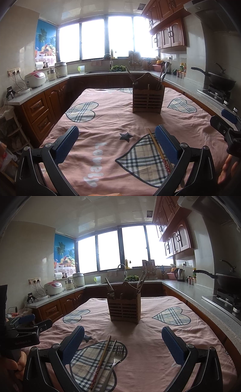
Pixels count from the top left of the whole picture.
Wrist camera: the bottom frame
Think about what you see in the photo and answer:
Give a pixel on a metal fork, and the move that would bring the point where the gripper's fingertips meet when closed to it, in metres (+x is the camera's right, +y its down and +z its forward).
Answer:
(115, 360), offset (-0.021, 0.138, 0.095)

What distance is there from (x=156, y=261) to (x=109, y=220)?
5.035 feet

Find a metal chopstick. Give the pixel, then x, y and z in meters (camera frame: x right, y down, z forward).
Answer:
(108, 359), at (-0.043, 0.174, 0.229)

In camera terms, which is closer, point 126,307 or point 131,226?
point 126,307

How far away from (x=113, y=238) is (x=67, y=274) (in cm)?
151.2

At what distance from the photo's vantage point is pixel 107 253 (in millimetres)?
2221

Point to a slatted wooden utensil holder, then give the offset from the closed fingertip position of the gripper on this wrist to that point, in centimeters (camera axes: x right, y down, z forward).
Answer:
(124, 310), offset (0.8, 1.1, 29.0)

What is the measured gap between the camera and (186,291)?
66.8 centimetres

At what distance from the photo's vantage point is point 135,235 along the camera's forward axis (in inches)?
76.70

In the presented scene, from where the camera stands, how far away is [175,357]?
0.067 metres

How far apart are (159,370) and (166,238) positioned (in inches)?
80.47

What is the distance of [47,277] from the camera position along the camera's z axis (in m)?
1.289

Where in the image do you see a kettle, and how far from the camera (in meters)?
(180,274), 1.338 meters

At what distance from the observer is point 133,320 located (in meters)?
0.418

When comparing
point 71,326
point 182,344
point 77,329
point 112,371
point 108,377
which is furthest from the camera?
point 71,326

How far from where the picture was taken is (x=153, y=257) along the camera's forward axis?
201.7 cm

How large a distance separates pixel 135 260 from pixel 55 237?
6.915 feet

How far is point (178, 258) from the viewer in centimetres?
162.5

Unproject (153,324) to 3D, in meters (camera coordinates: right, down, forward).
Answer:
(0.137, 0.112, 0.386)

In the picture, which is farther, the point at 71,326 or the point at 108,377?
the point at 71,326

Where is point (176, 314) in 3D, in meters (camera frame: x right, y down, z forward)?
(0.281, 0.079, 0.417)
